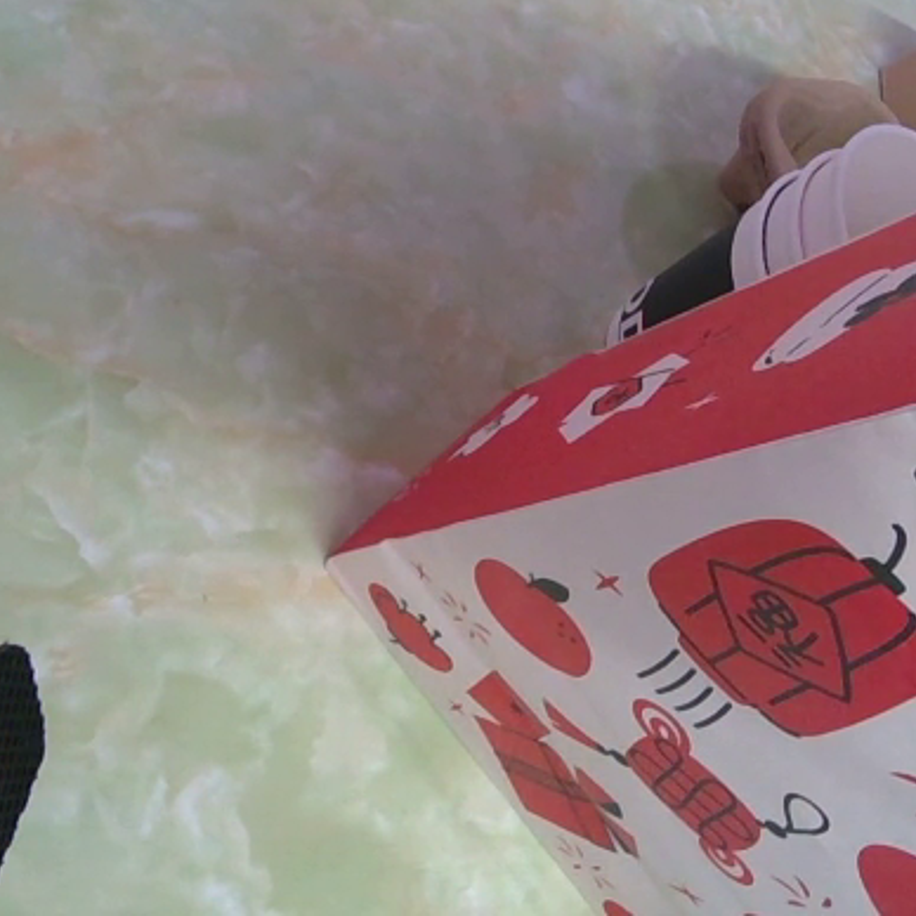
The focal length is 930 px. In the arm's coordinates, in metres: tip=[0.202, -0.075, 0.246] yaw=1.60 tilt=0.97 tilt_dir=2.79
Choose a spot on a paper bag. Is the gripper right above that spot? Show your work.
Paper bag: pixel (685, 586)
Going straight down, the gripper lands at: (129, 675)
Offset right in the image ≈ 0.072 m
Offset up in the image ≈ 0.015 m
Image right, in the arm's axes = (cos(yaw), sin(yaw)) = (cos(1.60), sin(1.60)) = (-0.029, 1.000)
Image up, in the arm's axes = (-sin(yaw), cos(yaw)) = (-1.000, -0.029)
Move = offset right × image right + offset up × image up = 0.072 × (-0.029, 1.000) + 0.015 × (-1.000, -0.029) = (-0.017, 0.072) m
Goal = tip + move = (0.202, -0.075) + (-0.017, 0.072) = (0.185, -0.003) m
Distance to move = √((-0.017)² + 0.072²) = 0.074 m
Lined up (within 0.02 m)? 0.074 ≥ 0.02, so no
